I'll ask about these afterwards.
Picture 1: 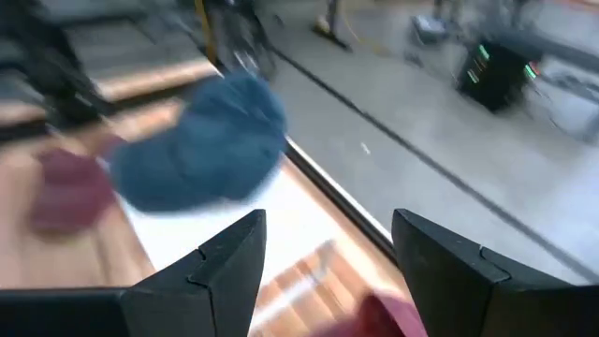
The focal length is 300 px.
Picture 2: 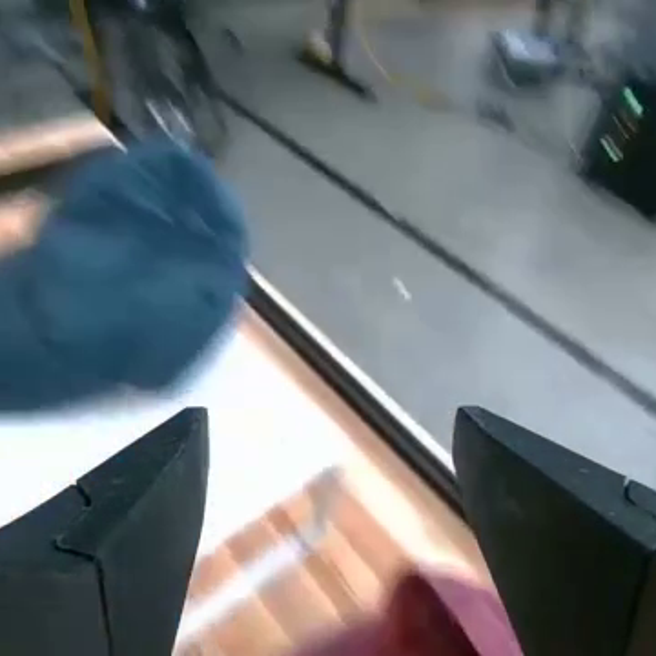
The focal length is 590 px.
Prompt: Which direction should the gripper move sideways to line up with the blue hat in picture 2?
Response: left

